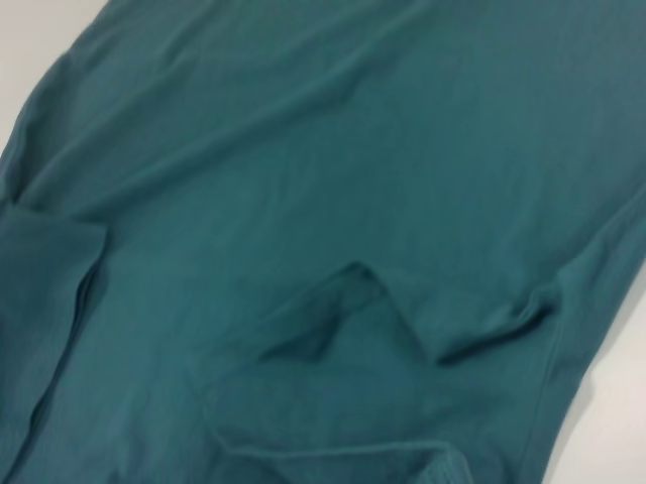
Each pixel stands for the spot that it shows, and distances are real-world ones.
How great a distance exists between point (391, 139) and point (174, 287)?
0.167 m

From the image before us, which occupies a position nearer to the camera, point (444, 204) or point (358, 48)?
point (444, 204)

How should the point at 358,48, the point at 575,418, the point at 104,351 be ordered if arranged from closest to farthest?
the point at 575,418
the point at 104,351
the point at 358,48

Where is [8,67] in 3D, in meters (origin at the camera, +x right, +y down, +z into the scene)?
(-0.300, -0.165, 0.577)

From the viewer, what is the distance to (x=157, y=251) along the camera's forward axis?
15.07 inches

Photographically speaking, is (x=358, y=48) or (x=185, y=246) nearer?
(x=185, y=246)

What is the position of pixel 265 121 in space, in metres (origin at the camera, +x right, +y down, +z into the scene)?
(-0.046, -0.088, 0.442)

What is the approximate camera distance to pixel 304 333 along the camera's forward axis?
1.074ft

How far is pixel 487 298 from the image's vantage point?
318 millimetres

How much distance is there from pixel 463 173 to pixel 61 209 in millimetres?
271

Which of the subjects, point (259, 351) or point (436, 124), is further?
point (436, 124)

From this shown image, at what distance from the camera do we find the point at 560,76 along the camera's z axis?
402mm

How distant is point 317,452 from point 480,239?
0.145 meters

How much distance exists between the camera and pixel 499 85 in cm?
40.8

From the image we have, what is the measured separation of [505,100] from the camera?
1.309 ft

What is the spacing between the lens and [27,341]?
36.7 cm

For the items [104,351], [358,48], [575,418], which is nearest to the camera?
[575,418]

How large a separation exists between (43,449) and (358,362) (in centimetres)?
17.1

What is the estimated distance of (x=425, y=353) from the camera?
307 millimetres

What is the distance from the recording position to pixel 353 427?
0.295 m

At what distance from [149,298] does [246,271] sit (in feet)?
0.195

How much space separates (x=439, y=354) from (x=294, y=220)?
0.415 ft

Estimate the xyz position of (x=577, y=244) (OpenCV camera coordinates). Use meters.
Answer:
(0.133, 0.001, 0.329)
